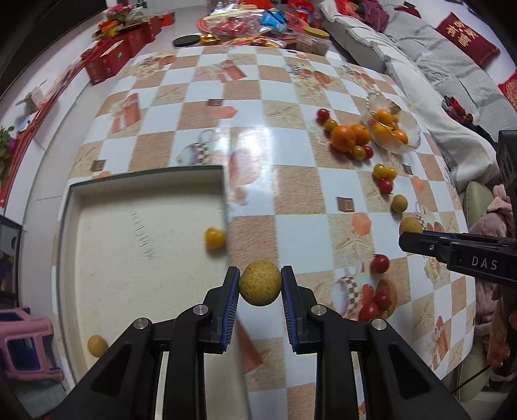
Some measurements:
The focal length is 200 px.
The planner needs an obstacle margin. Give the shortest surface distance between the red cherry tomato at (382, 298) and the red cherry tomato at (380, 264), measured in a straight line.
2 cm
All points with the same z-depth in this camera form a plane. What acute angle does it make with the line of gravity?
67°
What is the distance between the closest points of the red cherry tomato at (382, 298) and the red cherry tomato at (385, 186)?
14 cm
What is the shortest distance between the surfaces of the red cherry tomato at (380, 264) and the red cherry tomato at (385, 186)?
10 cm
